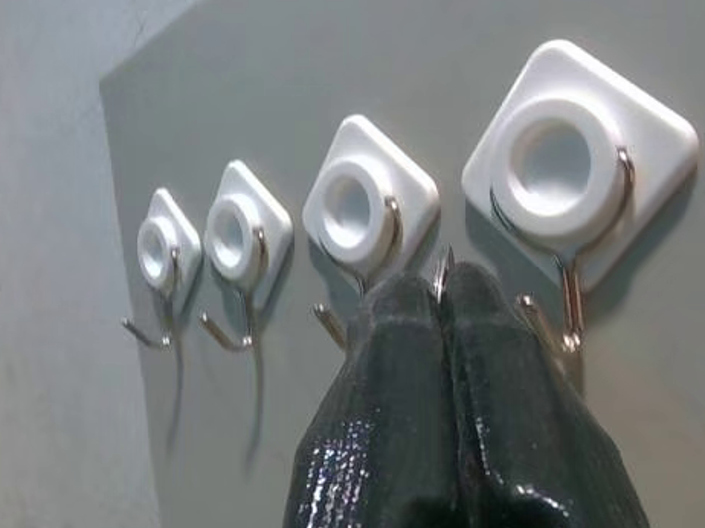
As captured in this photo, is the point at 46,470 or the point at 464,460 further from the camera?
the point at 46,470

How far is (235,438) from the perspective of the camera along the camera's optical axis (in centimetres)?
23.9

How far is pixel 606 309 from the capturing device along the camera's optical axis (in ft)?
0.41

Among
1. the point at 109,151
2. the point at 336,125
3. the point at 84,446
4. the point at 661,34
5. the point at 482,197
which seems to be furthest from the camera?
the point at 84,446

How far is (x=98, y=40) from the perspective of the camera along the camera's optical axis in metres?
0.31

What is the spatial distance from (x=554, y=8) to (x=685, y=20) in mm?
28

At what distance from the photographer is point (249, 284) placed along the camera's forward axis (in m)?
0.22

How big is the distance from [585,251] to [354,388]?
7.8 cm

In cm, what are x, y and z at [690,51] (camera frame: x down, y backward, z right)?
(-3.9, -10.8, 6.1)

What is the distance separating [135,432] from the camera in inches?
12.36

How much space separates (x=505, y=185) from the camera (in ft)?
0.45

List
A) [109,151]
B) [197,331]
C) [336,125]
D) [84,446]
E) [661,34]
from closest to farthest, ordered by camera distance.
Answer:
[661,34], [336,125], [197,331], [109,151], [84,446]

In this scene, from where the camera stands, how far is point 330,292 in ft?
0.63

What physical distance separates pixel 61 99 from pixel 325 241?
9.44 inches

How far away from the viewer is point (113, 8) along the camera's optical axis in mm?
292

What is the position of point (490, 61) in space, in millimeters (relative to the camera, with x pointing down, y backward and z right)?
(-47, -141, 32)

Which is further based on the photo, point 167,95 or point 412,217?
point 167,95

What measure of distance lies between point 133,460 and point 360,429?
29.0 cm

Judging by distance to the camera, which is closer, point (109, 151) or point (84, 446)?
point (109, 151)

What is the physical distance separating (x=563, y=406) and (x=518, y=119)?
0.08 m

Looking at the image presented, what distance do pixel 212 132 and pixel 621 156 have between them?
6.37 inches

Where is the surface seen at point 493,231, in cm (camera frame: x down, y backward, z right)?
(-0.8, -14.6, 3.4)

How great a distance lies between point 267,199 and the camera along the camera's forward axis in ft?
0.68
